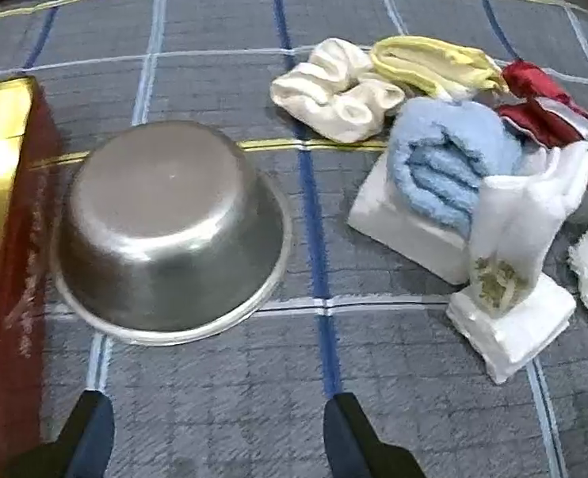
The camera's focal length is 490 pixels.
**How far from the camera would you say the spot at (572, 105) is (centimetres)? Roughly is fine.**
24 cm.

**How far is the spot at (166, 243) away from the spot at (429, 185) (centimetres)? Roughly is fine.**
12 cm.

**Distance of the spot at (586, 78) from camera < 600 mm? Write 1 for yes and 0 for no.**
1

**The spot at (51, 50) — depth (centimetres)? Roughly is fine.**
35 cm.

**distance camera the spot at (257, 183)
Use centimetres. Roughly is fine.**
23 cm.

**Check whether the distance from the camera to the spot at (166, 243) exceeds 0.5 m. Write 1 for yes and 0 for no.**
0

